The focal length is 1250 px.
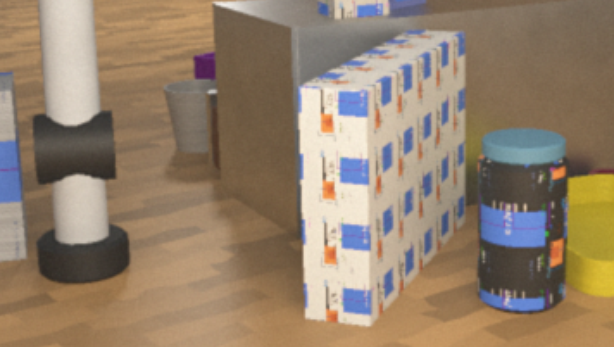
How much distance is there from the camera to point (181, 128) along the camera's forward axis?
1.636 meters

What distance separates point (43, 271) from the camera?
1.206 meters

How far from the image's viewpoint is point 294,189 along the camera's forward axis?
1.293m

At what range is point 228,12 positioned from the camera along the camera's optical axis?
4.526 feet

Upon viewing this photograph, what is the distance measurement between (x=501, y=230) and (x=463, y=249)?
188 mm

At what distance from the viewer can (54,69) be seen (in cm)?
117.5

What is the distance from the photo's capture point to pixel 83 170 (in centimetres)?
117.8

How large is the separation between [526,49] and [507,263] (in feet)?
1.244

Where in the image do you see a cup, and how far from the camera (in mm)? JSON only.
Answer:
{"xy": [188, 113], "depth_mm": 1622}

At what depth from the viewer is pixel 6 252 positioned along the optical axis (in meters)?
1.263

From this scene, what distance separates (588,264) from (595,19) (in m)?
0.398

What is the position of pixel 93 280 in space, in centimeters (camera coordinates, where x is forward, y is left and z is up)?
(119.7, 20.0, -10.1)

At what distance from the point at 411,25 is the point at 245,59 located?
0.187 meters

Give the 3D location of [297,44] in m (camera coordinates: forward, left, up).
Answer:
(1.246, 0.009, 0.129)

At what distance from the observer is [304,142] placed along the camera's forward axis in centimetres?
104.8
